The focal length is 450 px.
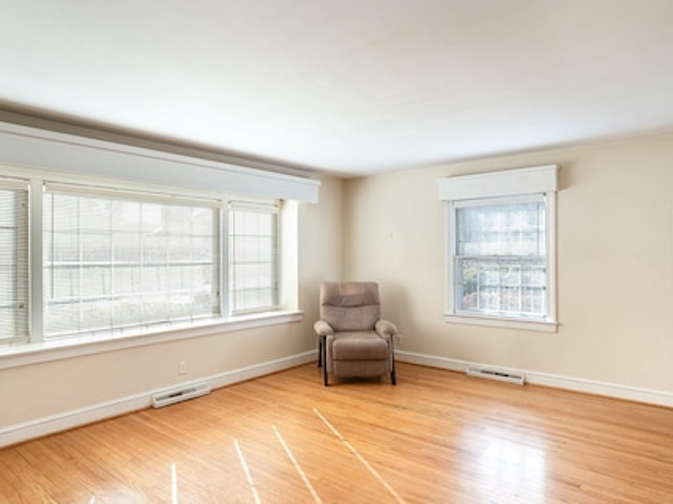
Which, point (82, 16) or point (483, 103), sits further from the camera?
point (483, 103)

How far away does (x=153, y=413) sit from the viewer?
3.62 metres

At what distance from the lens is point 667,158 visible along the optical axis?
4.01 metres

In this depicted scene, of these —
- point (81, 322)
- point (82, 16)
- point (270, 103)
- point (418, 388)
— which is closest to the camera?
point (82, 16)

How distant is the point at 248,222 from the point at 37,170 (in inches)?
86.8

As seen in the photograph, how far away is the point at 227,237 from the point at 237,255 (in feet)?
0.86

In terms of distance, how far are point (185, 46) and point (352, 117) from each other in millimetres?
1458

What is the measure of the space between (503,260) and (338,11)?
3631 millimetres

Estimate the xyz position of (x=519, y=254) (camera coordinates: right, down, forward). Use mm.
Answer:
(1878, 38, 4778)

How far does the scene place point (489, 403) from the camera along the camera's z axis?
3979mm

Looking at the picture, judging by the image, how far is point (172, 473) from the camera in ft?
8.56

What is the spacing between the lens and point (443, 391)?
432cm

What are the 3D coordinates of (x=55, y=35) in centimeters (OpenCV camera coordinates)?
(-130, -99, 202)

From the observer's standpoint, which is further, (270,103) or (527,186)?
(527,186)

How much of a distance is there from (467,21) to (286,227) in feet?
11.9

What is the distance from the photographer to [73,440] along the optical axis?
3.06 metres

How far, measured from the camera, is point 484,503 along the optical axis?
2378 millimetres

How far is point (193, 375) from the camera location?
415cm

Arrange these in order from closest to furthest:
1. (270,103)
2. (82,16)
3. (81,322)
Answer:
(82,16) → (270,103) → (81,322)

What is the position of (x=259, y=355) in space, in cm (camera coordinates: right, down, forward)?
(-87, 115, 483)

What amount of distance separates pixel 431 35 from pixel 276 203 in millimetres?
3461

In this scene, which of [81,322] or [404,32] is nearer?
[404,32]

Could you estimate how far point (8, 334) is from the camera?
3101 millimetres
